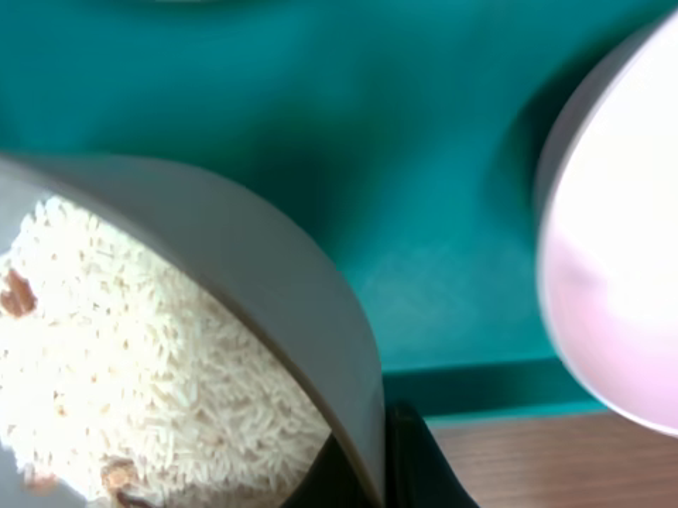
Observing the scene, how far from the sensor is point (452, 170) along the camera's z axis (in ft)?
0.456

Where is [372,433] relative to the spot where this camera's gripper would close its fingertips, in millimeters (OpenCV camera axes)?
(-3, -6, -23)

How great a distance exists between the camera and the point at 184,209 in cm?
7.3

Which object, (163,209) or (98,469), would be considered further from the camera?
(98,469)

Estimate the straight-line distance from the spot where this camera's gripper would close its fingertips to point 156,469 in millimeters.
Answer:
50

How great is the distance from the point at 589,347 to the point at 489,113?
0.072 meters

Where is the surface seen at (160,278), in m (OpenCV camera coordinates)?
(-0.036, 0.005, 0.096)

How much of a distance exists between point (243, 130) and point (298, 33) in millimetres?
33

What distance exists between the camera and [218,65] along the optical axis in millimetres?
136

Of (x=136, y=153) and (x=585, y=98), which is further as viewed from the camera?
(x=136, y=153)

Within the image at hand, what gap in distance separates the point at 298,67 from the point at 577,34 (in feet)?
0.256

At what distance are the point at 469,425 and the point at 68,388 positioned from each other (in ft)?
0.461

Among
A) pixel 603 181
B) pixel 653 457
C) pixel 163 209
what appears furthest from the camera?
pixel 653 457

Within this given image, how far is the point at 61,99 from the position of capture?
0.481 ft

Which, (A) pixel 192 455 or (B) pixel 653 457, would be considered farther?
(B) pixel 653 457

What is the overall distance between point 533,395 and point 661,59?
0.112 meters

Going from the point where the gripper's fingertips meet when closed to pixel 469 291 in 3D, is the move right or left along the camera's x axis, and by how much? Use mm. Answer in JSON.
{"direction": "right", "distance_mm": 37}

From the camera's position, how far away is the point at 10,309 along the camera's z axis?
4.05 inches

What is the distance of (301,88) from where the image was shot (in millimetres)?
136

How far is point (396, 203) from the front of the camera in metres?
0.146

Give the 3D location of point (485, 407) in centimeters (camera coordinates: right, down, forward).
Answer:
(5.2, 5.5, 15.8)

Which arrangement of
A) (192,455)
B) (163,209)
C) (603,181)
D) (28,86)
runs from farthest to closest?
(28,86)
(603,181)
(192,455)
(163,209)

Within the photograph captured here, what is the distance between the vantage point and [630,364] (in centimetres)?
12.7

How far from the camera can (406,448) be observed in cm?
6.9

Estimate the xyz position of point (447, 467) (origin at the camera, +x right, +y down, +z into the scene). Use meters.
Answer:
(0.015, 0.030, 0.063)

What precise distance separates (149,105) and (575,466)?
0.210m

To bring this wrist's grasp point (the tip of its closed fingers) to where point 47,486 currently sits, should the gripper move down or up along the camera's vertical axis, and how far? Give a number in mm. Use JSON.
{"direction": "down", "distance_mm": 18}
